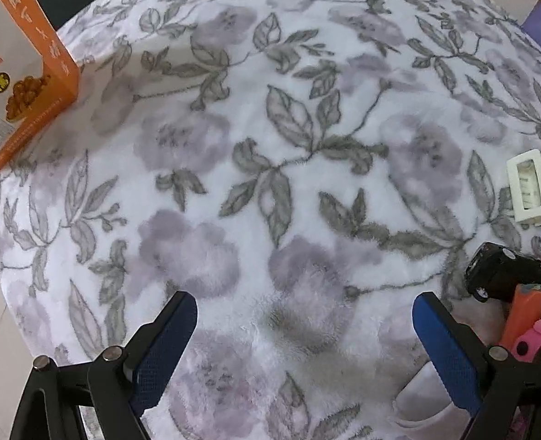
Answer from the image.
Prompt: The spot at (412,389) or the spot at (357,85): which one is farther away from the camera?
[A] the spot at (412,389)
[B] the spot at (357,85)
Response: [B]

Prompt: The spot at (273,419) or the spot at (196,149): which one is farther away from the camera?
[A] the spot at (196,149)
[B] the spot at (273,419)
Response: [A]

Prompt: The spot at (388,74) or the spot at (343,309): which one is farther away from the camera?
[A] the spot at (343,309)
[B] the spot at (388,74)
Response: [B]

